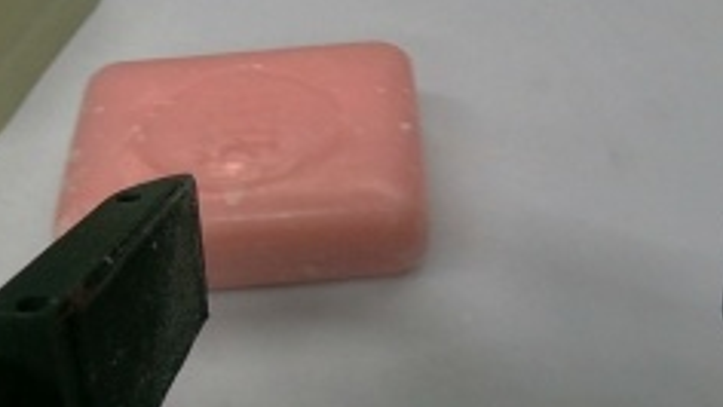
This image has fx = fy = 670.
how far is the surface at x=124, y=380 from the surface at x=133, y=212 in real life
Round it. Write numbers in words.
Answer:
two centimetres
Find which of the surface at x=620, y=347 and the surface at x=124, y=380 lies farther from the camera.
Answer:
the surface at x=620, y=347
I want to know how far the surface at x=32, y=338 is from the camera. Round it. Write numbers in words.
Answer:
seven centimetres
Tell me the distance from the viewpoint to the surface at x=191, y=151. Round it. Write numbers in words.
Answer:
fourteen centimetres
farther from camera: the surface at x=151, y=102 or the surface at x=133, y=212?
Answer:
the surface at x=151, y=102
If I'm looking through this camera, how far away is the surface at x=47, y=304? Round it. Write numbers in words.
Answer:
seven centimetres
